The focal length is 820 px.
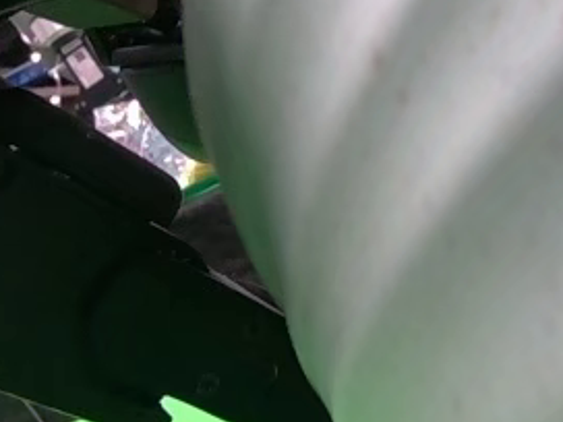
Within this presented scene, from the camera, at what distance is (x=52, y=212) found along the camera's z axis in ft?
0.253

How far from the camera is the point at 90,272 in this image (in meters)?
0.080

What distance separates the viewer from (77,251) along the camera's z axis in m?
0.079

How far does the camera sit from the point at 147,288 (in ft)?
0.273
